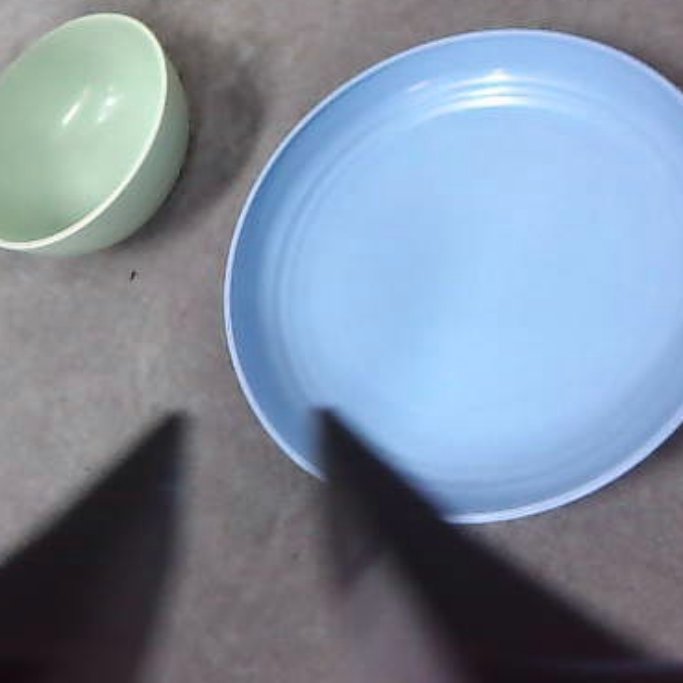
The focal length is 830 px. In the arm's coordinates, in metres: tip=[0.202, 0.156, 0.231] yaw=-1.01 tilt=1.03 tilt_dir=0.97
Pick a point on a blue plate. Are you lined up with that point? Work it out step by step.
Blue plate: at (487, 258)
Spot straight below the gripper: (589, 606)
Error right in the image ~ -0.011 m
Error up in the image ~ 0.127 m
Image right, in the arm's axes = (cos(yaw), sin(yaw)) = (cos(-1.01), sin(-1.01)) = (0.532, -0.847)
Image up, in the arm's axes = (-sin(yaw), cos(yaw)) = (0.847, 0.532)
Move = error right * image right + error up * image up = -0.011 * (0.532, -0.847) + 0.127 * (0.847, 0.532) = (0.102, 0.077) m
Target = tip + move = (0.202, 0.156) + (0.102, 0.077) = (0.304, 0.233) m
Distance to move = sqrt(0.102**2 + 0.077**2) = 0.128 m
Lined up (within 0.02 m)? 0.128 >= 0.02, so no
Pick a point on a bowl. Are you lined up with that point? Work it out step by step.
Bowl: at (73, 154)
Spot straight below the gripper: (589, 606)
Error right in the image ~ -0.236 m
Error up in the image ~ 0.254 m
Image right, in the arm's axes = (cos(yaw), sin(yaw)) = (cos(-1.01), sin(-1.01)) = (0.532, -0.847)
Image up, in the arm's axes = (-sin(yaw), cos(yaw)) = (0.847, 0.532)
Move = error right * image right + error up * image up = -0.236 * (0.532, -0.847) + 0.254 * (0.847, 0.532) = (0.090, 0.335) m
Target = tip + move = (0.202, 0.156) + (0.090, 0.335) = (0.292, 0.491) m
Distance to move = sqrt(0.090**2 + 0.335**2) = 0.347 m
Lined up (within 0.02 m)? 0.347 >= 0.02, so no
